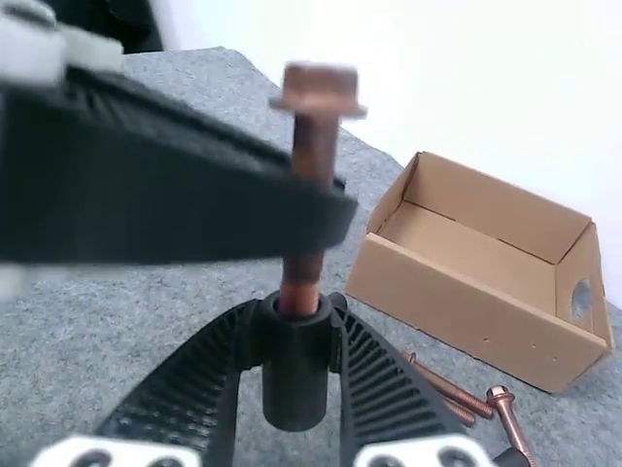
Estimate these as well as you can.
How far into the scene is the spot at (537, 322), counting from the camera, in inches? 11.6 inches
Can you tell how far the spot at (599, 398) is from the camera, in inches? 13.0 inches
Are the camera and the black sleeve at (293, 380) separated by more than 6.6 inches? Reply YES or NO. NO
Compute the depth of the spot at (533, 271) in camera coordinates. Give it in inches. 16.6 inches
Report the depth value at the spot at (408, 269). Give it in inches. 13.0 inches
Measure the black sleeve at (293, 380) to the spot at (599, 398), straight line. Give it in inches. 12.3 inches
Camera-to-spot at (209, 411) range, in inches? 3.4 inches
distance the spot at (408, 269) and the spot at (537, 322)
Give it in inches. 3.6 inches
